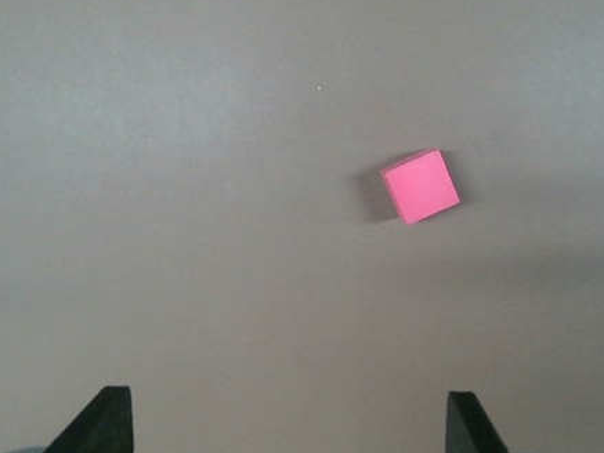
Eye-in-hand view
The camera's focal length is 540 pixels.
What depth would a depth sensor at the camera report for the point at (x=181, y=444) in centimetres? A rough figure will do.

Depth: 67 centimetres.

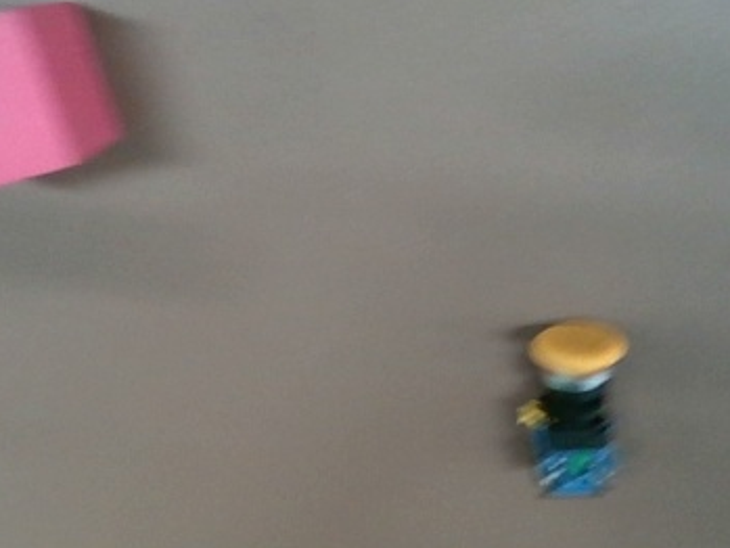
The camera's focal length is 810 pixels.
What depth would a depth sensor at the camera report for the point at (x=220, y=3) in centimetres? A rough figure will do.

Depth: 34 centimetres.

